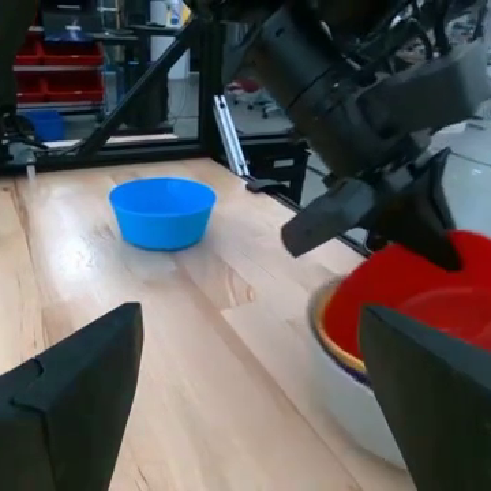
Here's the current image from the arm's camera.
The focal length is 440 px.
Query: The red bowl at 450,295 — how far ahead of the fingertips along the approach axis? Use centimeters. A rough figure will do.
Result: About 17 centimetres
Query: Which side would I find the red bowl at 450,295 on relative to my fingers, left or right?
Result: Right
